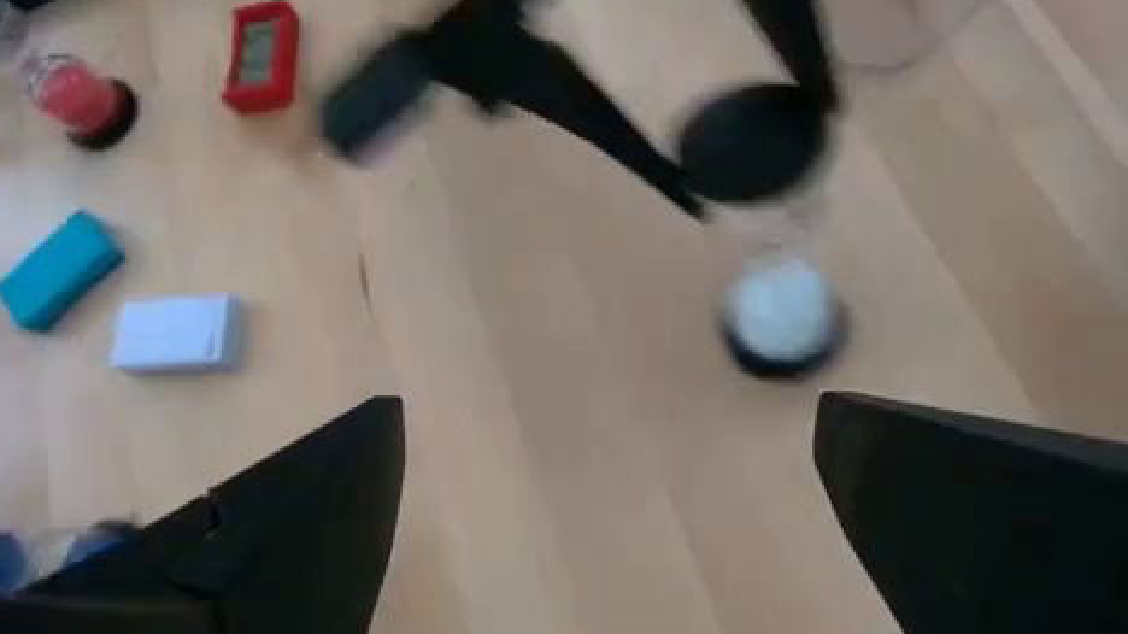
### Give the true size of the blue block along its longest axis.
64 mm

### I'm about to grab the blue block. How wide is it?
36 mm

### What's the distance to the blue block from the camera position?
409 mm

